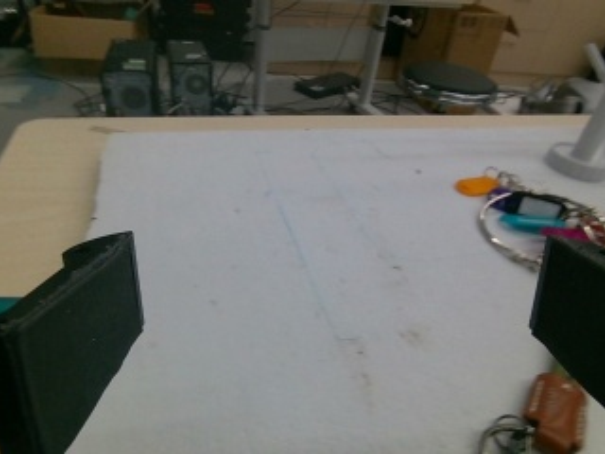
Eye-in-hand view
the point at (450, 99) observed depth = 1.24 meters
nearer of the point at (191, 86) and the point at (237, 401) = The point at (237, 401)
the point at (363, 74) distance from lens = 2.09 meters
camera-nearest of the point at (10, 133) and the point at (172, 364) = The point at (172, 364)
